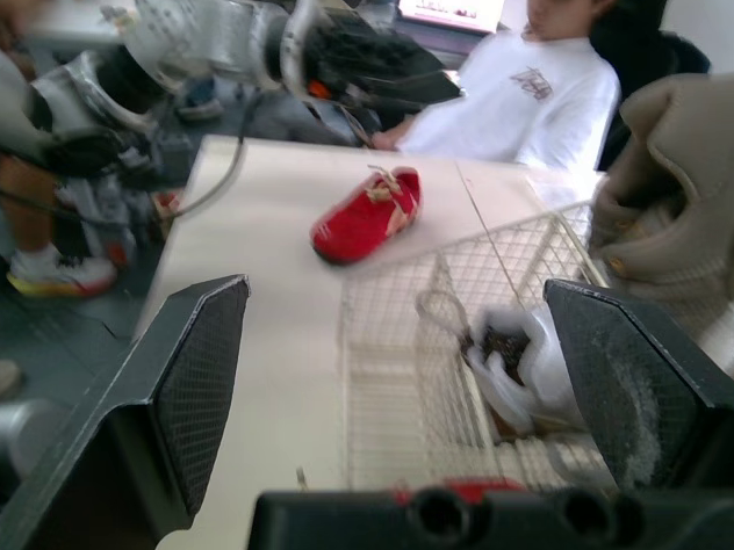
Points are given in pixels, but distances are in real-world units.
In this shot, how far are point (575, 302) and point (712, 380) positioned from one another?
31mm

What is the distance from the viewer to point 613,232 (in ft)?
0.778

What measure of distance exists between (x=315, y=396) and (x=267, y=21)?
28.5 centimetres

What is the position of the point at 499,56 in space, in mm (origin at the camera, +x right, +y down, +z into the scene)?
(282, -466, 963)

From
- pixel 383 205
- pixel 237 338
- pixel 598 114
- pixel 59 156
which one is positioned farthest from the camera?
pixel 598 114

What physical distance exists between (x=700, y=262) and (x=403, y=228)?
37.4cm

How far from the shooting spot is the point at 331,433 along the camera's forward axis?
34.5cm

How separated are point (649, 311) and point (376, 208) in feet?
1.460

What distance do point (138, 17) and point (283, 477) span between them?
0.349 m

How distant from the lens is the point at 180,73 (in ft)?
1.173

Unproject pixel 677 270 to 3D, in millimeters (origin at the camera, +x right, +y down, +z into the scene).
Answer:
(144, -2, 209)

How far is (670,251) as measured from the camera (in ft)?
0.668

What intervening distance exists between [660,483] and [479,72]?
1.047 m

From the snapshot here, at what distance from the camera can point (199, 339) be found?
72mm

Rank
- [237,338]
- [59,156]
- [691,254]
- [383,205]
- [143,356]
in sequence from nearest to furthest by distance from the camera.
[143,356] → [237,338] → [691,254] → [59,156] → [383,205]

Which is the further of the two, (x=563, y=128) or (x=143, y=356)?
(x=563, y=128)

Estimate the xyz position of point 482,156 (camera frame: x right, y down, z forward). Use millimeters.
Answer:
(241, -248, 950)

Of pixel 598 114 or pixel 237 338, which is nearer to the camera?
pixel 237 338

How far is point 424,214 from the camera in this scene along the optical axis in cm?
59.2

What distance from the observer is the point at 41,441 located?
419mm

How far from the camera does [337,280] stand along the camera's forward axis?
0.476 meters

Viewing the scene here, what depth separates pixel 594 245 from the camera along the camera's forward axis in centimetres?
25.0
